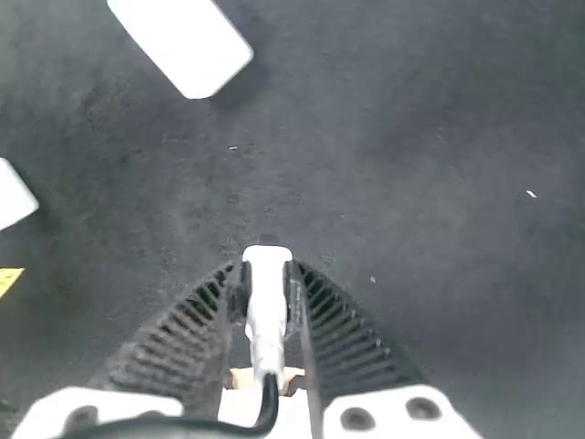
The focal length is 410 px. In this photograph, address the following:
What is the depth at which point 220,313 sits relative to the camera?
101 mm

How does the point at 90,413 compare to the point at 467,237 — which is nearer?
the point at 90,413

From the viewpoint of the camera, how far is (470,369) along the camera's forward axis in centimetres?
23.9

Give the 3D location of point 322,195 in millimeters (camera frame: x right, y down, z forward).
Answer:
(17, -9, 200)

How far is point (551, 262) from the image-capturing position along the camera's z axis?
0.689 ft

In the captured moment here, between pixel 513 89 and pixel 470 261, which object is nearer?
pixel 513 89

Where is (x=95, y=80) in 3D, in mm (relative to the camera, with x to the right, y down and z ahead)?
(-84, -58, 183)

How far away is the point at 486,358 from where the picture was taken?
235mm

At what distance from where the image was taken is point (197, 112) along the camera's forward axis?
0.187m

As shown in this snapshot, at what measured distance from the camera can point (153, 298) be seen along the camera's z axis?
226mm

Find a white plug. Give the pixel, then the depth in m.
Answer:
(265, 297), 0.120 m

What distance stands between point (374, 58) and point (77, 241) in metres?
0.170

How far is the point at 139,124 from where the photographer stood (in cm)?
18.9

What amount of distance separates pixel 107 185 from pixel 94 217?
0.064 ft

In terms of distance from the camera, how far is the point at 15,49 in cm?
17.8

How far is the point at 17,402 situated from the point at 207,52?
0.248 meters

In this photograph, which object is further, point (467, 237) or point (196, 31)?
point (467, 237)

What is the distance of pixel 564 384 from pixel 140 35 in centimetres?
29.0
